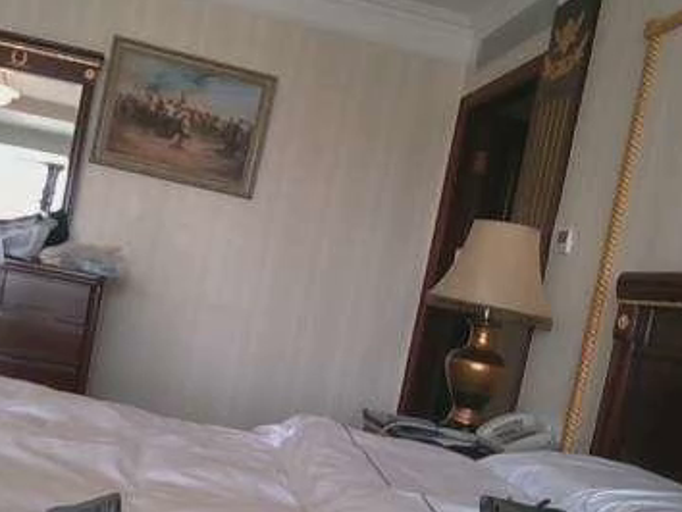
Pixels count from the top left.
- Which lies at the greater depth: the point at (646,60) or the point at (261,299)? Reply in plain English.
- The point at (261,299) sits farther back.
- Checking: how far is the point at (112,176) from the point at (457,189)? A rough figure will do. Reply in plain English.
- About 173 cm.
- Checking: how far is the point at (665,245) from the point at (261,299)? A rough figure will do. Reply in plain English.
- Looks like 208 cm.
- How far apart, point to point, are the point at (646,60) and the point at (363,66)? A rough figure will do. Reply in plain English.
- Estimated: 170 cm.
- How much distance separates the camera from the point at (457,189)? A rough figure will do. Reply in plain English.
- 397 cm.
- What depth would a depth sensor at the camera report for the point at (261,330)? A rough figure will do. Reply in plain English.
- About 383 cm.
